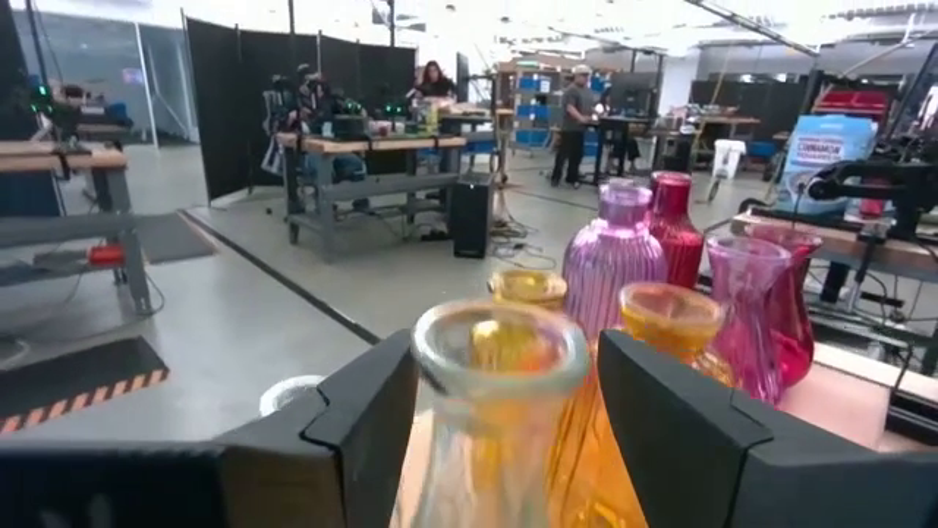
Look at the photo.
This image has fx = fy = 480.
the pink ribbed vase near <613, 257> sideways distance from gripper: right by 68 mm
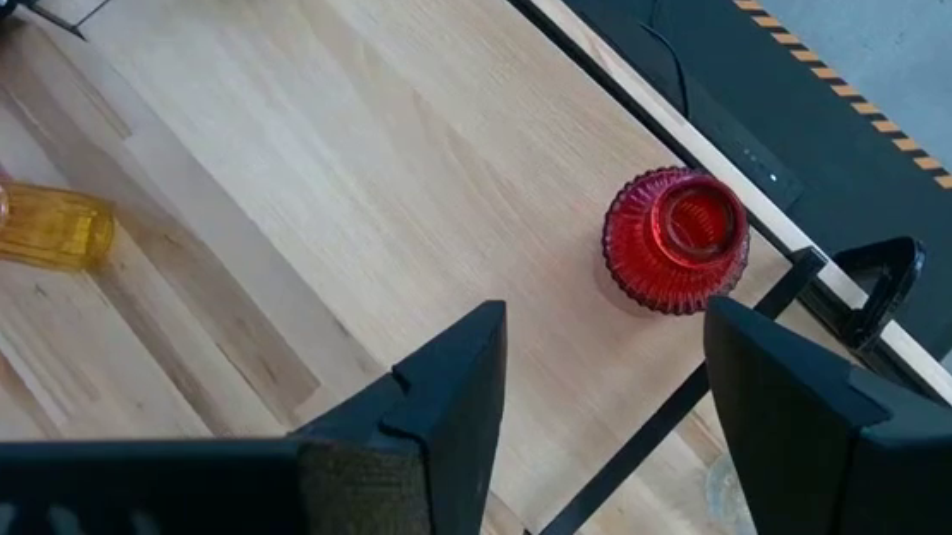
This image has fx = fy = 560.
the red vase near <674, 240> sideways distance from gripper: right by 29 mm
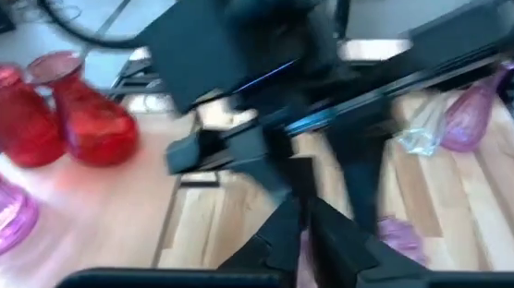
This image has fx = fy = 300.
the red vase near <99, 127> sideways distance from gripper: left by 173 mm
